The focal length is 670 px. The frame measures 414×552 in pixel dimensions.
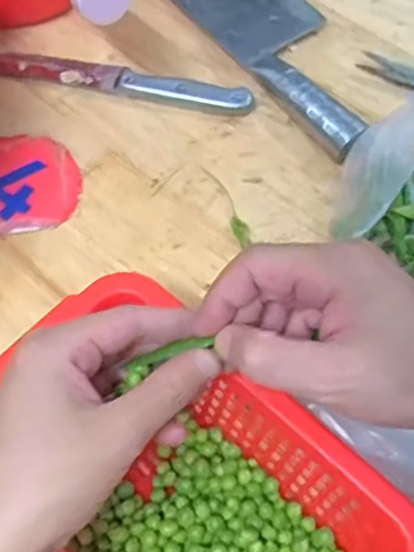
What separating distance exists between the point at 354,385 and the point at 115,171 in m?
0.281

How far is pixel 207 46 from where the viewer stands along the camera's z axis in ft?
1.837

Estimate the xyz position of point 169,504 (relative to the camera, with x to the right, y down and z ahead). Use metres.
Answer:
(-0.021, 0.130, 0.386)

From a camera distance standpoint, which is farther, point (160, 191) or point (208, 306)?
point (160, 191)

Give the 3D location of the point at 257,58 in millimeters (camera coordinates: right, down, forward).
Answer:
(41, -177, 540)

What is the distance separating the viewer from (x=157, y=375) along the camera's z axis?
0.312 m

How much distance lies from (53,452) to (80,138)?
301 millimetres

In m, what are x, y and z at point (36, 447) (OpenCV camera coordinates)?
(-0.070, 0.070, 0.276)

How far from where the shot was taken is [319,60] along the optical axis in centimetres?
55.6

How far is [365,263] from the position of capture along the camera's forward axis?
29.3 centimetres

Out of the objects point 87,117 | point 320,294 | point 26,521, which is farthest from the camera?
point 87,117

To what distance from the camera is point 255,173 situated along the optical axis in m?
0.501

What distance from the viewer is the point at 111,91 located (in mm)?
531

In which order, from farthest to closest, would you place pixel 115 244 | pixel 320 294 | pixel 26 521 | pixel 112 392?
pixel 115 244 → pixel 112 392 → pixel 320 294 → pixel 26 521

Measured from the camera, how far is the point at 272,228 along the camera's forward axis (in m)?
0.481

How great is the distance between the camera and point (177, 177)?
19.72 inches

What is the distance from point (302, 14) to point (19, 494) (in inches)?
17.75

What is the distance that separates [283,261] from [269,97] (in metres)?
0.269

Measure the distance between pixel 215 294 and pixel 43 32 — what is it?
1.164 feet

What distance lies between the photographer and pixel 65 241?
0.474m

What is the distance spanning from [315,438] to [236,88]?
0.973ft

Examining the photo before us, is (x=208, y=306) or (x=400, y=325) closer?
(x=400, y=325)

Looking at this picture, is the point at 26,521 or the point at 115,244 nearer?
the point at 26,521
